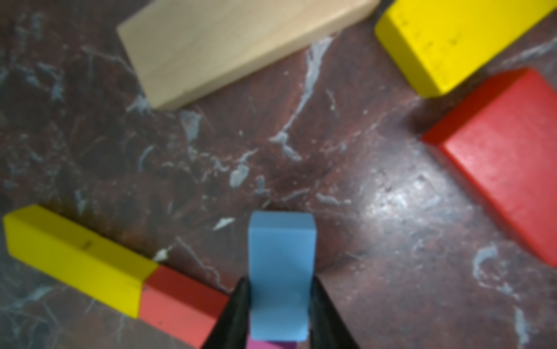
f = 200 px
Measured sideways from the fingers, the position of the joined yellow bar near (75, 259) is 12 centimetres to the left.
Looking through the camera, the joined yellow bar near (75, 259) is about 11 centimetres away.
